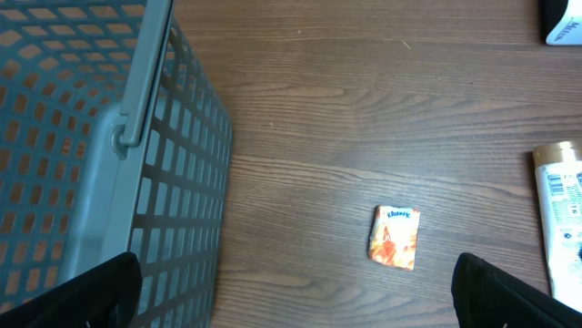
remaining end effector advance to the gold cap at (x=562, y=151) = 26.4 centimeters
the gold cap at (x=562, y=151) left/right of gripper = Right
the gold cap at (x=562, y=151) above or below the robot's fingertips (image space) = Above
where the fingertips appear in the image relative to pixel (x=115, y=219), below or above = Below
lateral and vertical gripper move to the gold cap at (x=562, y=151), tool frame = 33.6 centimeters right, then 7.3 centimeters down
